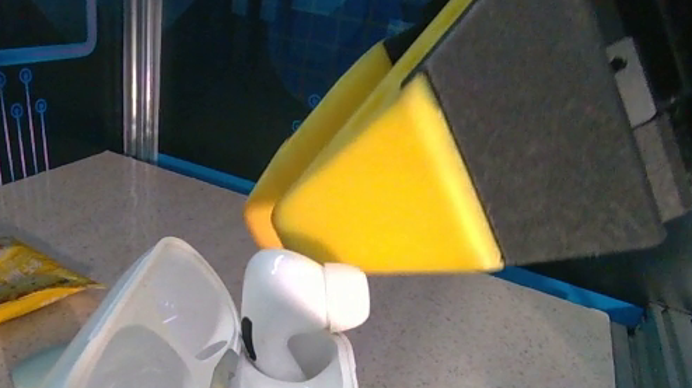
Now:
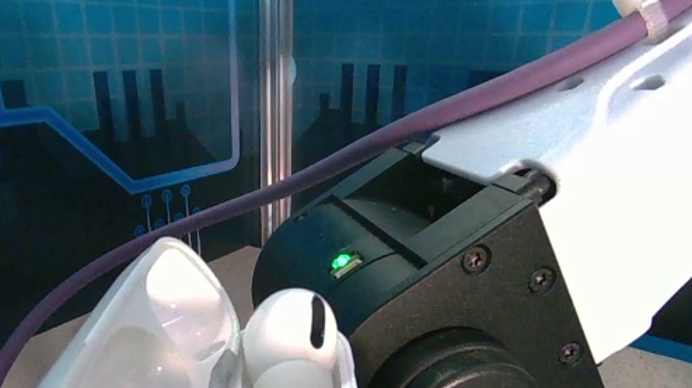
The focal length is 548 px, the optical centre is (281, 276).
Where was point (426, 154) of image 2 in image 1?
moved
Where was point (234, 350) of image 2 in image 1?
moved
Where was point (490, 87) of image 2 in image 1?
moved
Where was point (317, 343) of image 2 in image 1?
moved
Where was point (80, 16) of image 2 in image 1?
out of view
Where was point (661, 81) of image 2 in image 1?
out of view
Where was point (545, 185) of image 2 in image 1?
moved
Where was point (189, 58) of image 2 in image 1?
out of view
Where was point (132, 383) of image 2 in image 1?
on the gripper
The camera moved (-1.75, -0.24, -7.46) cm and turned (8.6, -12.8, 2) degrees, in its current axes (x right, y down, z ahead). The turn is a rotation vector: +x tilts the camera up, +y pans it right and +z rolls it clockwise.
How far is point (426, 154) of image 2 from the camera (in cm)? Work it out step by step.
Same point in image 1: it moved, so can't triangulate
Depth ≈ 14.8 cm
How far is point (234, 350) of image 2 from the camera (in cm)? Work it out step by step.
Same point in image 1: it moved, so can't triangulate
Depth ≈ 8.8 cm
